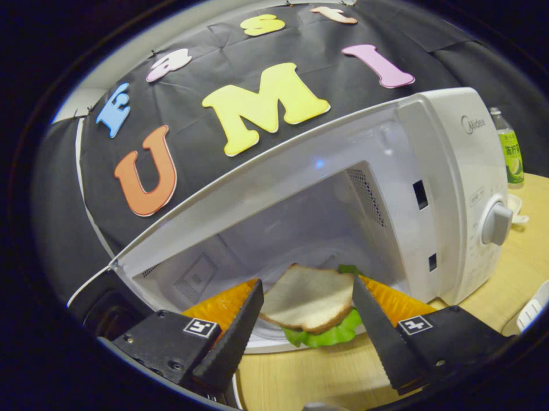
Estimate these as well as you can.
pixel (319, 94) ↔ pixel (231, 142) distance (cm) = 31.4
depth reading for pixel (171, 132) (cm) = 49.3
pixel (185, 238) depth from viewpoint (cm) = 12.2
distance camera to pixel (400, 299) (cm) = 8.5
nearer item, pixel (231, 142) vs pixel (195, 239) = pixel (195, 239)
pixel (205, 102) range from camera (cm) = 49.0
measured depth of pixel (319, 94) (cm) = 45.0
